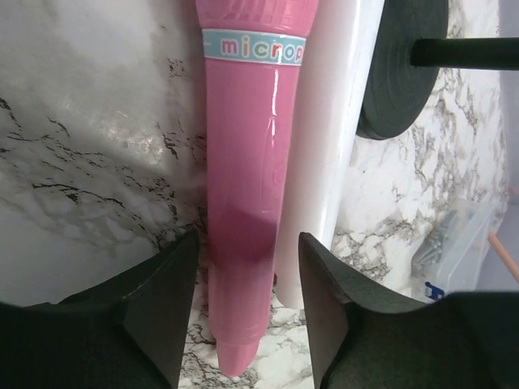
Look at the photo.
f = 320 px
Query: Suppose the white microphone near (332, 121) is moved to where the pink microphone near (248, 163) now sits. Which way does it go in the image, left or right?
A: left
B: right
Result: A: left
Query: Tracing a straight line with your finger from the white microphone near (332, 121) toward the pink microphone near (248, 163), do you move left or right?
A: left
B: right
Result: A: left
